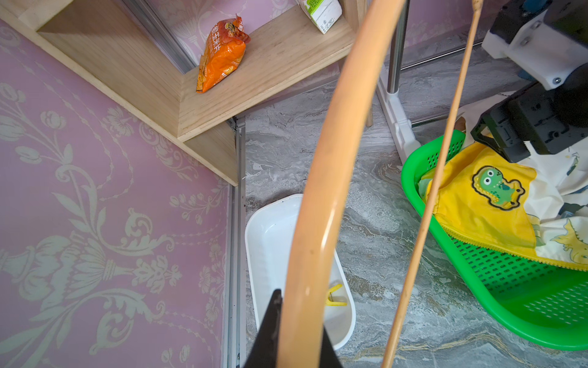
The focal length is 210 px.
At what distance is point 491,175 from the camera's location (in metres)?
0.297

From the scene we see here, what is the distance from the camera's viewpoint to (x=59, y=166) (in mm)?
263

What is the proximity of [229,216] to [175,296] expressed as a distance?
0.234 metres

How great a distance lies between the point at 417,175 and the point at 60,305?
1.686 ft

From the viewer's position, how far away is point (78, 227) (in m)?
0.267

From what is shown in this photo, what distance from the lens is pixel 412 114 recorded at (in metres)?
0.485

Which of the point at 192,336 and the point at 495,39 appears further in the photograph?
the point at 192,336

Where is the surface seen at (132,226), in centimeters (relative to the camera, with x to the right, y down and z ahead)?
(-25.7, 6.9, 33.3)

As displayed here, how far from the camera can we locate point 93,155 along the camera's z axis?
30.2cm

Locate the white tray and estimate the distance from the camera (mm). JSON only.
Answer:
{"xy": [267, 243], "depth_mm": 463}

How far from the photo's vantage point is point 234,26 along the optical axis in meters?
0.398

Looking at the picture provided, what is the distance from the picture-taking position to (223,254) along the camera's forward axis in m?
0.537

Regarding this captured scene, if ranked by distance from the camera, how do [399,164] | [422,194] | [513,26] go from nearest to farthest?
[513,26] < [422,194] < [399,164]

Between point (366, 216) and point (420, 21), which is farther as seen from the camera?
point (420, 21)

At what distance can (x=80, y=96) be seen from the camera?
11.96 inches

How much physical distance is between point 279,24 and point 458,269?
513mm

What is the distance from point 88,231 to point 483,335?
57.4cm

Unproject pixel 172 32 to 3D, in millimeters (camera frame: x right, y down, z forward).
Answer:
(-290, -337, 499)
